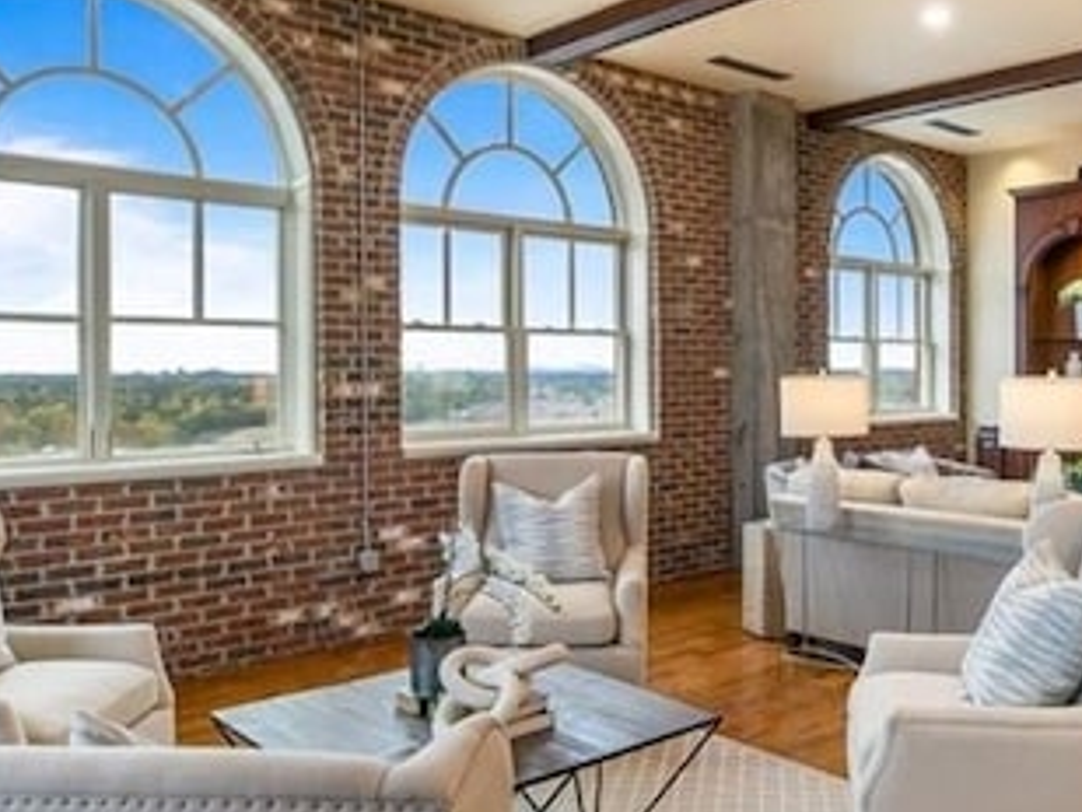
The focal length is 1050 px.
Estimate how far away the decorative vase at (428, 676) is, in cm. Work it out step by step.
Endpoints: (457, 625), (416, 713)
Real size ~ 23.3 cm
Apparent size = sqrt((457 - 416)**2 + (713 - 625)**2) = 97 px
Distance = focal length * real size / apparent size = 1050 * 23.3 / 97 = 252.2 cm
